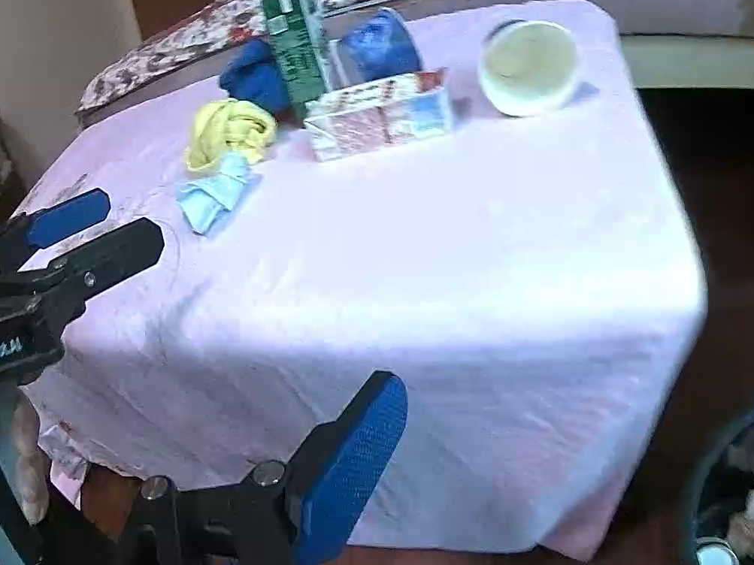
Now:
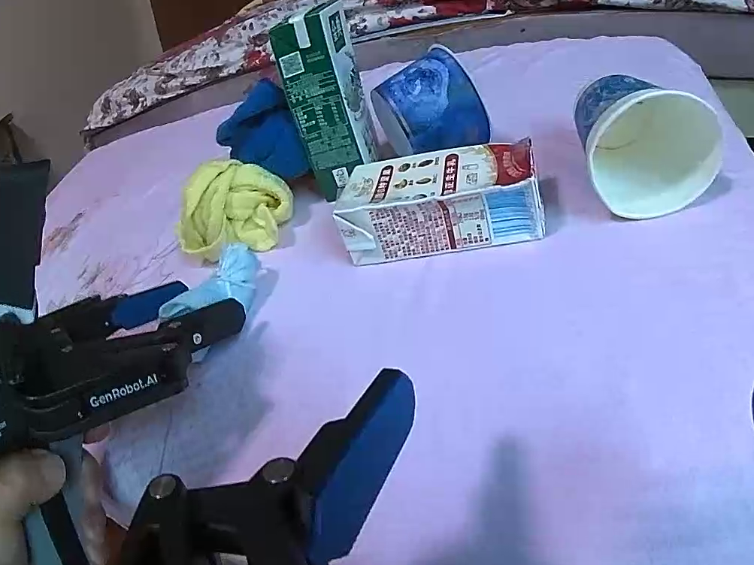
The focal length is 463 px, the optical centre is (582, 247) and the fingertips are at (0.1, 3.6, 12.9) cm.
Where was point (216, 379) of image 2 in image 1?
[214, 246]
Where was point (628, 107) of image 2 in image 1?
[506, 34]
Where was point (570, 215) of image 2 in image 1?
[474, 118]
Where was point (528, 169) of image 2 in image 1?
[440, 83]
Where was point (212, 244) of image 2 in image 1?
[213, 161]
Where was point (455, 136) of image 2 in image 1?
[395, 69]
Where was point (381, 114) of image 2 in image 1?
[342, 59]
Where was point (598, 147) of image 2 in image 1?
[490, 66]
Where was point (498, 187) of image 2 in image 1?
[418, 95]
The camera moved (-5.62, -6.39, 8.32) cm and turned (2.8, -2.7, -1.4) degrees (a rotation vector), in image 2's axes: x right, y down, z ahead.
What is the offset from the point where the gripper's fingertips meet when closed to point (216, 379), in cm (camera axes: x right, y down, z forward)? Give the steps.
In image 1: (214, 246)
Lens distortion: too large to triangulate
Depth by eye ≈ 17.6 cm
Right of the camera ≈ -18.9 cm
Down from the camera ≈ 6.9 cm
Offset = (right, down, depth) - fingertips = (-18.9, 6.9, 17.6) - (0.1, 3.6, 12.9) = (-19.0, 3.3, 4.7) cm
Would the fingertips close on that exact spot? no
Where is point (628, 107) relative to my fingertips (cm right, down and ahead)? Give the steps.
In image 1: (506, 34)
Lens distortion: too large to triangulate
Depth by eye ≈ 21.2 cm
Right of the camera ≈ 2.2 cm
Down from the camera ≈ -6.7 cm
Offset = (right, down, depth) - fingertips = (2.2, -6.7, 21.2) - (0.1, 3.6, 12.9) = (2.1, -10.3, 8.3) cm
Would the fingertips close on that exact spot? no
